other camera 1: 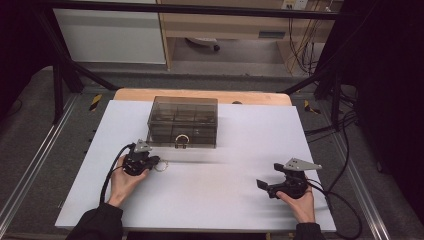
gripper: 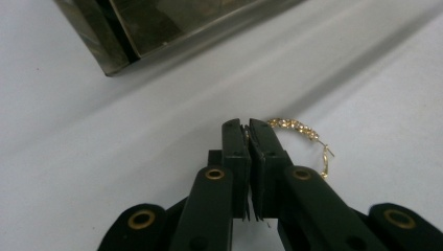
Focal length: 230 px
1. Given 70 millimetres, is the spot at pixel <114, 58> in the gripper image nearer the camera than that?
no
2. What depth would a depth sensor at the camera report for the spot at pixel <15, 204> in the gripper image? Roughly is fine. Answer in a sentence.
I'd say 107 millimetres.
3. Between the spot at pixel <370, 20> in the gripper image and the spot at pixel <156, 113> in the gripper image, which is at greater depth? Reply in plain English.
The spot at pixel <370, 20> in the gripper image, I'd say.
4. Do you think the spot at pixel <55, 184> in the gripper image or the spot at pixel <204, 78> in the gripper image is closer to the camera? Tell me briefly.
The spot at pixel <55, 184> in the gripper image.
